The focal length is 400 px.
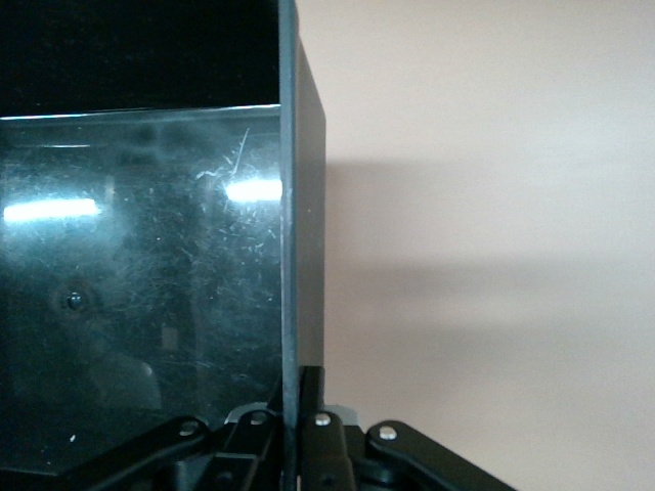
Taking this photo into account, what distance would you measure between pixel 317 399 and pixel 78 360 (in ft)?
0.65

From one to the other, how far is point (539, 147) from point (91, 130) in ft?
1.12

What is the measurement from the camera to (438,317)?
1.139 feet

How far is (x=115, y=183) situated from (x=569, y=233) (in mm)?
356

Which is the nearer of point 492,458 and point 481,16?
point 481,16

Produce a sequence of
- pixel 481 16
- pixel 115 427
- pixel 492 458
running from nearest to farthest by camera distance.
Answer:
pixel 115 427 → pixel 481 16 → pixel 492 458

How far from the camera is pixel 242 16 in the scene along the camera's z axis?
0.459 feet

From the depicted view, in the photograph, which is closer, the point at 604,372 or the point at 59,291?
the point at 59,291

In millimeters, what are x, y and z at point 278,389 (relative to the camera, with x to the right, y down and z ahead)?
(-18, 50, 139)

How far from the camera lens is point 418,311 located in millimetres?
347

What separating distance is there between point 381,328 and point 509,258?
12.7 cm

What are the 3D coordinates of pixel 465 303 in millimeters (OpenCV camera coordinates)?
(118, 49, 347)

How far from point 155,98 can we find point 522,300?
32.3 centimetres

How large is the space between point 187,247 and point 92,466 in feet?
0.51

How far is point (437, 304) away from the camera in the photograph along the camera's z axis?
1.137 feet

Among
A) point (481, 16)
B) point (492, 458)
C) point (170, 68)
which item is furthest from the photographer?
point (492, 458)

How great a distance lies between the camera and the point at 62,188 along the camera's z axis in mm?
246

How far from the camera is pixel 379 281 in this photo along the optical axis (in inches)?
13.59

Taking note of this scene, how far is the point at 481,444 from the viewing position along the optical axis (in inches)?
13.95

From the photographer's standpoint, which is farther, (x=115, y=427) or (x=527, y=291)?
(x=527, y=291)

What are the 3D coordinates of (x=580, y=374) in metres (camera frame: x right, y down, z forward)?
(0.224, 0.114, 0.350)

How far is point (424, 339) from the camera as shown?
34.8 cm

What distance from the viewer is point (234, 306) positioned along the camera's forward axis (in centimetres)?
23.7
